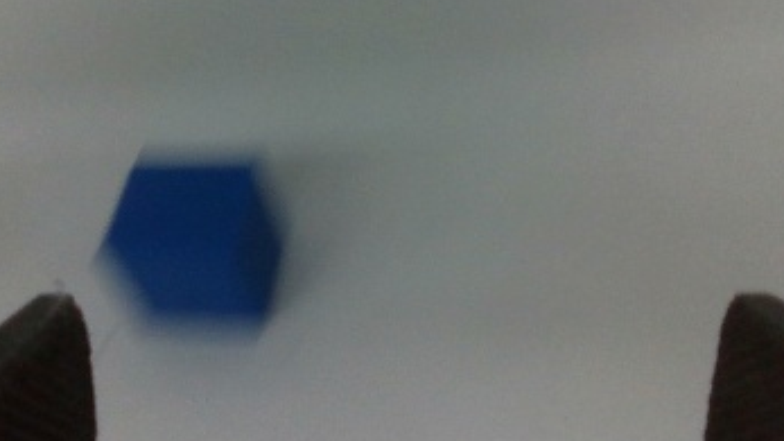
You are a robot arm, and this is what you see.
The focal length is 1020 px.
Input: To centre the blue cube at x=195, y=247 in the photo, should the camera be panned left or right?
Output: left
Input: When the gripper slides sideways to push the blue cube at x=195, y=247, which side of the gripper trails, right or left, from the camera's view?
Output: right
